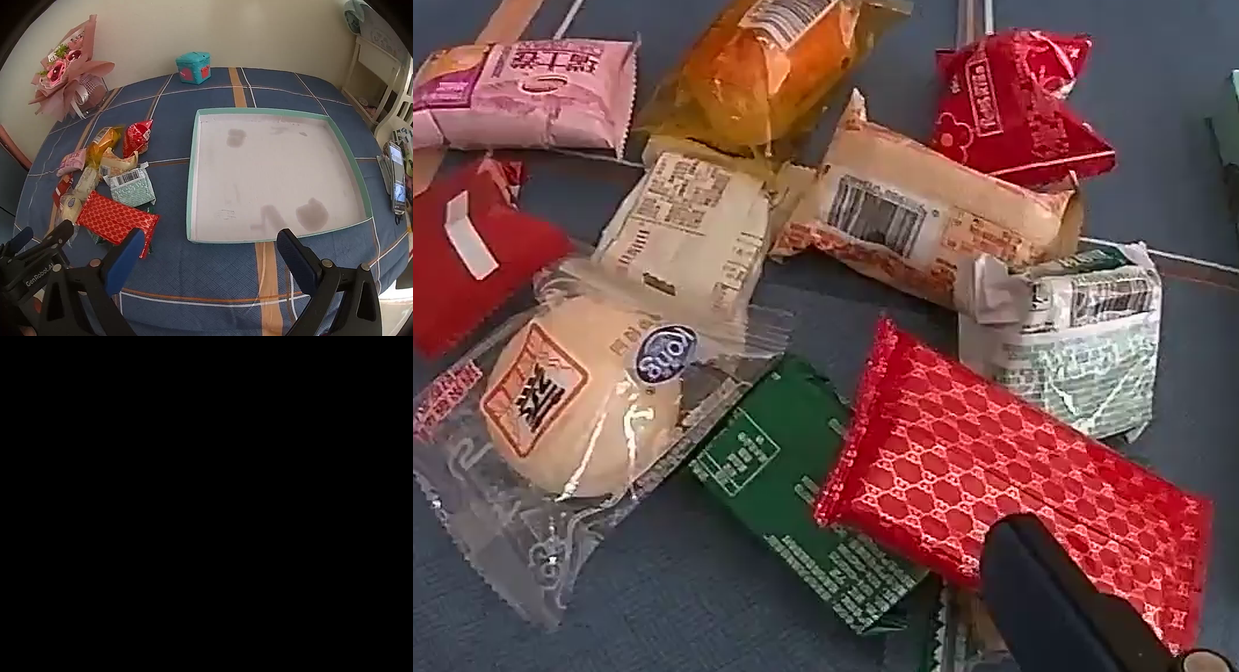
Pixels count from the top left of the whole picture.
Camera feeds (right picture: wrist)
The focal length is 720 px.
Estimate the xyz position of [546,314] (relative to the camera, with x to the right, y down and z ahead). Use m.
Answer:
(-0.074, -0.005, 0.181)

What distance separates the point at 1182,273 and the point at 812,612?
18.9 cm

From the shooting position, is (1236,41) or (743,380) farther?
(1236,41)

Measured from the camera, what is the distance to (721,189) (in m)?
0.24

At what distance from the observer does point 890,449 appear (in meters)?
0.17

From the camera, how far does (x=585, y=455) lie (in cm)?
17.3

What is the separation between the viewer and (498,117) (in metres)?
0.24

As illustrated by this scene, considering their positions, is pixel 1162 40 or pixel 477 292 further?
pixel 1162 40

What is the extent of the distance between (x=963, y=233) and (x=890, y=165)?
3.1 cm

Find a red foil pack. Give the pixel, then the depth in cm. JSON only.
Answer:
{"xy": [1016, 491], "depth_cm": 17.0}

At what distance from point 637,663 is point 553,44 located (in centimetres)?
23.0

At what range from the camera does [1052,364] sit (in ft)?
0.64

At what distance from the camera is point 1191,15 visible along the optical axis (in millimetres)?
342

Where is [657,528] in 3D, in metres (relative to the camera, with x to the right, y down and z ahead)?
(-0.048, 0.057, 0.202)

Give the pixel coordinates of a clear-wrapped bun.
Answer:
[574,409]

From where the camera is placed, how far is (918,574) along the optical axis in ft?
0.56

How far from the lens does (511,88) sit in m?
0.24

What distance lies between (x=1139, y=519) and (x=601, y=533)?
0.15 metres

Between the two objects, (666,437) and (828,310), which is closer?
(666,437)
